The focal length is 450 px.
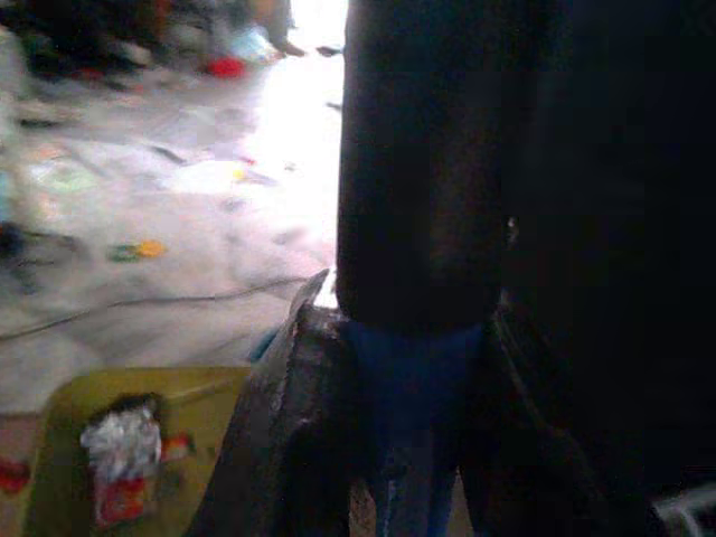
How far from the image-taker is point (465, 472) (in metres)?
0.07

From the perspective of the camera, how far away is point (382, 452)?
0.07 meters

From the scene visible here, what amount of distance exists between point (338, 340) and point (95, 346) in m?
1.11

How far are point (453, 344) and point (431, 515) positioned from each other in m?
0.04

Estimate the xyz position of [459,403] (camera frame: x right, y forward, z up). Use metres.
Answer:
(0.015, 0.069, -0.021)

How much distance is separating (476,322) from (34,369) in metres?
1.12

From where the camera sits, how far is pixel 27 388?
2.961 ft

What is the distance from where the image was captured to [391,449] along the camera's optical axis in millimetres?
72

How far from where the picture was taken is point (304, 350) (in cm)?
6.4

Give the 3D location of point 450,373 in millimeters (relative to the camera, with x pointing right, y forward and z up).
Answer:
(13, 66, -16)

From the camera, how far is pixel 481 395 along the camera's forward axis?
0.220ft

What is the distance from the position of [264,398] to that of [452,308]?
28 mm

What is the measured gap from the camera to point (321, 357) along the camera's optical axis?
6.3 cm

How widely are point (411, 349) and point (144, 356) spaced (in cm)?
106.6

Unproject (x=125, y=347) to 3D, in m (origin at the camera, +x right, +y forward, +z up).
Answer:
(-0.516, 1.013, -0.183)

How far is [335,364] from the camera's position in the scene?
63 mm

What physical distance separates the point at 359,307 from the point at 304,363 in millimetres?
11

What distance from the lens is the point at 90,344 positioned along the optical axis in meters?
1.01
